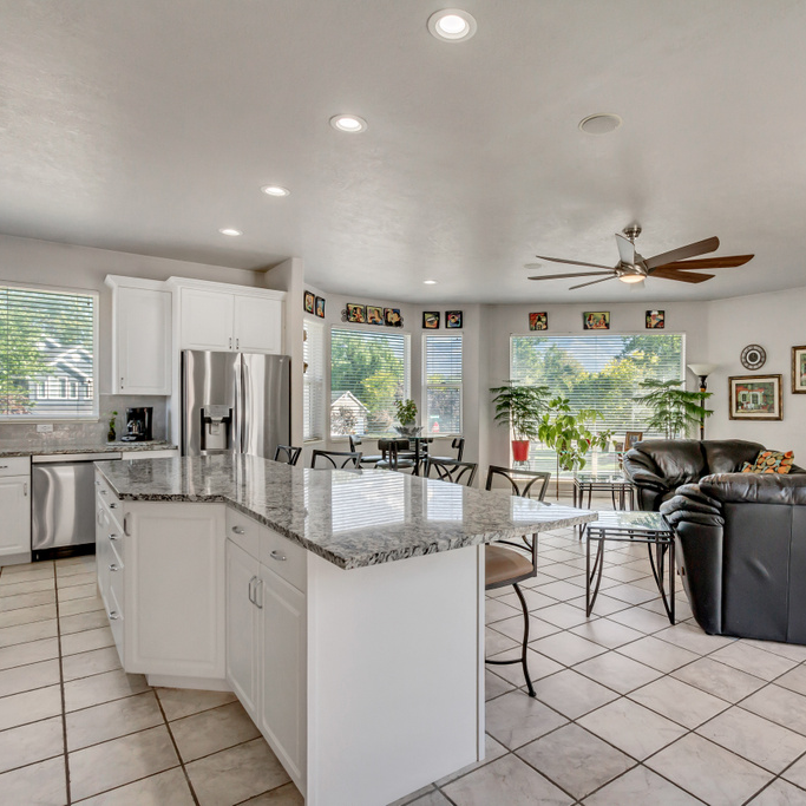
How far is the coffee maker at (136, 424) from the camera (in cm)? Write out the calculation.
Endpoints: (138, 407), (138, 441)
Real size ≈ 30.6 cm
Size in the image = 441 - 407 = 34 px
Focal length ≈ 570 px
Distance = focal length × real size / size in the image = 570 × 30.6 / 34 = 513.0 cm
